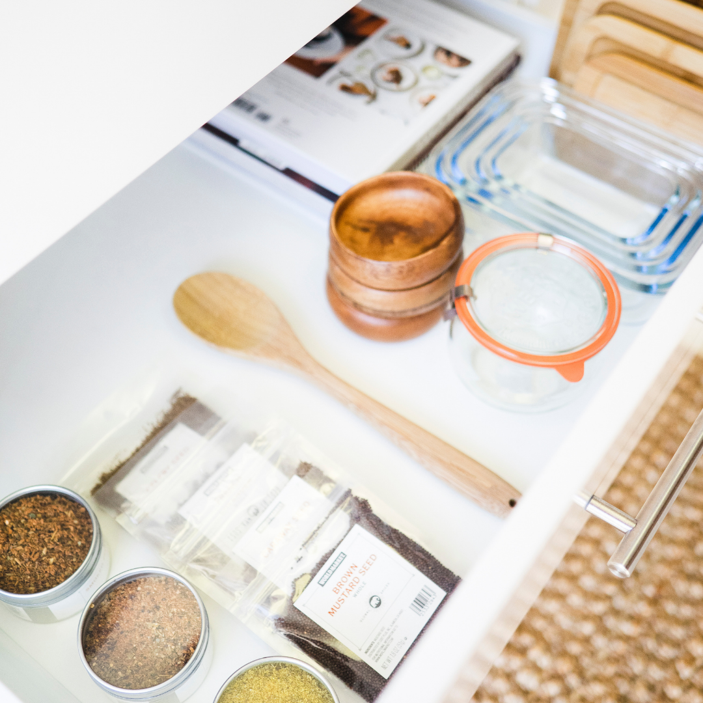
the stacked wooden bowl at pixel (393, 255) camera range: 0.691m.
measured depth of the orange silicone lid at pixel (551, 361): 0.632m.
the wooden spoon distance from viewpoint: 0.720m.
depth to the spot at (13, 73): 0.544m.
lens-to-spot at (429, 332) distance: 0.749m.
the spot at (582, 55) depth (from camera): 0.797m.
